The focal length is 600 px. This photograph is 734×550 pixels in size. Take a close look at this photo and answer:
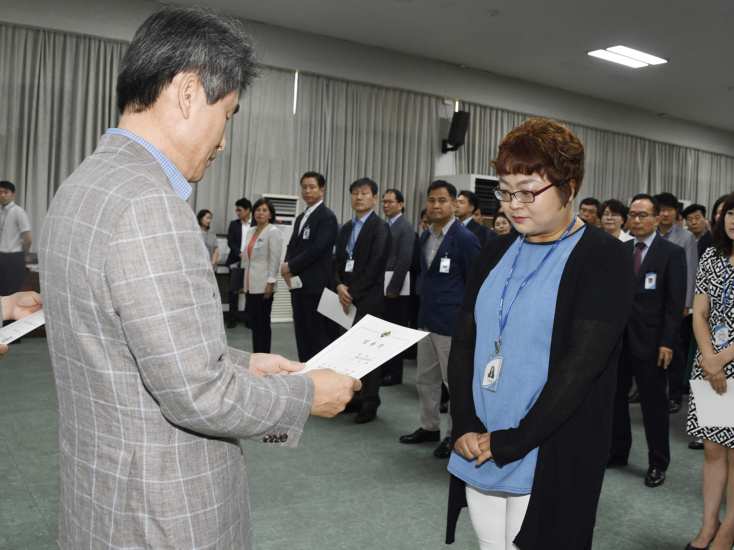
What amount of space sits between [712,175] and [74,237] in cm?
1538

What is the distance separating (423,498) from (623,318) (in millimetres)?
1803

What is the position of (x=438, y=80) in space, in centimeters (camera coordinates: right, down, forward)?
(117, -320, 977)

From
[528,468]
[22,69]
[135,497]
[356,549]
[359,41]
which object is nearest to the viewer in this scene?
[135,497]

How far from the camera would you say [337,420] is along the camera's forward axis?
420 cm

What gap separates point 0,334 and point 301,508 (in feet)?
5.64

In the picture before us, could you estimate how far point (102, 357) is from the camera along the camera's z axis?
885mm

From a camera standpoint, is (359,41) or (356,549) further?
(359,41)

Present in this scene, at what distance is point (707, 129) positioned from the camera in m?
13.3

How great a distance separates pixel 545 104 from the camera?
1080 cm

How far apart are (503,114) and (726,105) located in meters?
4.41

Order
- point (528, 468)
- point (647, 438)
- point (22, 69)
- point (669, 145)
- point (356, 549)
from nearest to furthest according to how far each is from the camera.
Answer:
point (528, 468), point (356, 549), point (647, 438), point (22, 69), point (669, 145)

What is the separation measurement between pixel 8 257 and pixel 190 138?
21.3 ft

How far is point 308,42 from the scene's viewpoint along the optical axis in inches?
340

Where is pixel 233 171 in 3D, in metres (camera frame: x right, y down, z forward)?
(-1.90, -1.47, 8.46)

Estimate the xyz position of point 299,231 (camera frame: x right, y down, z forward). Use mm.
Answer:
(-561, -363, 4969)

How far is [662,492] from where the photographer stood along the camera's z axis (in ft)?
10.2

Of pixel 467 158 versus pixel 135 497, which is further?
pixel 467 158

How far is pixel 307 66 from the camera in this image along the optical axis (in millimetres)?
8711

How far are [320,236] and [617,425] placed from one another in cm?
255

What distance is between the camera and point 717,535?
7.71 feet

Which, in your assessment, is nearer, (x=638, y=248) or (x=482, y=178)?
(x=638, y=248)

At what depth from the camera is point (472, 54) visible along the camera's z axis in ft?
30.0
